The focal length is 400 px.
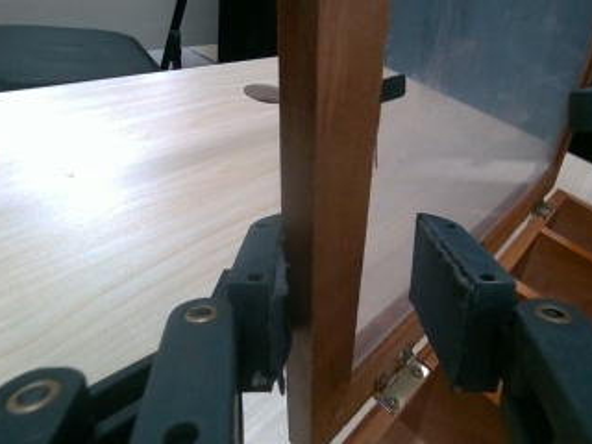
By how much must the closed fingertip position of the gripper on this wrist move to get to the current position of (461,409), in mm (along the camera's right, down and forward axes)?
(51, 66, 42)

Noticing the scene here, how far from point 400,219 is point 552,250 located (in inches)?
6.71

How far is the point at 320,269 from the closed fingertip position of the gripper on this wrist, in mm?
41

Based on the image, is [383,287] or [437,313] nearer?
[437,313]

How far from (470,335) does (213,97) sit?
37.9 cm

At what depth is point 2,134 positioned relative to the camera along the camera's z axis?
0.291m

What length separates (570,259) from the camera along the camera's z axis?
0.220 meters

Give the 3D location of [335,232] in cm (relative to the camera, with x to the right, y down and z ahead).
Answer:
(0.7, 0.2, 7.2)

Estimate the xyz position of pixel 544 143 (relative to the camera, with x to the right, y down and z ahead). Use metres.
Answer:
(0.137, -0.043, 0.213)

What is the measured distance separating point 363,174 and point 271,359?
0.125 feet

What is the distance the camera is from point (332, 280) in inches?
3.02

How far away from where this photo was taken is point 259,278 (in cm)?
7.4

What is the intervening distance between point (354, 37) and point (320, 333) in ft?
0.180

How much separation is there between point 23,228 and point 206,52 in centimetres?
197.7

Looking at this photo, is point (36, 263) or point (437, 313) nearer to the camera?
point (437, 313)

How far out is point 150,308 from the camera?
202mm

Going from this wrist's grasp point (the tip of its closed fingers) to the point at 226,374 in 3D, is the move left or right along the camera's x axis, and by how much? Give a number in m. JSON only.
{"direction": "left", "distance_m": 0.024}

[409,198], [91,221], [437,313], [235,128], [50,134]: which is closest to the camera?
[437,313]

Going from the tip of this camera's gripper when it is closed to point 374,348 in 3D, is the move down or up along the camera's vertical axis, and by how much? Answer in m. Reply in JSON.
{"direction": "down", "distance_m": 0.032}

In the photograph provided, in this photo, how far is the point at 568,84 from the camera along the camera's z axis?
213 mm

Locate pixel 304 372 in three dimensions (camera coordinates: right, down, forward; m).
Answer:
(0.002, 0.033, 0.087)

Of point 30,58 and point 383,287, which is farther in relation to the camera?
point 30,58

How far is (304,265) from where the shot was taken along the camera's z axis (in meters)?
0.074

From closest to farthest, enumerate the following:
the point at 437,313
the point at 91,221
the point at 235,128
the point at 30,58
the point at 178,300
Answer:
the point at 437,313 → the point at 178,300 → the point at 91,221 → the point at 235,128 → the point at 30,58

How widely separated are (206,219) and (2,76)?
2.654 ft

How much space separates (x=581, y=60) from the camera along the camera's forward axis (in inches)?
8.36

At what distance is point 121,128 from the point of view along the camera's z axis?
326 millimetres
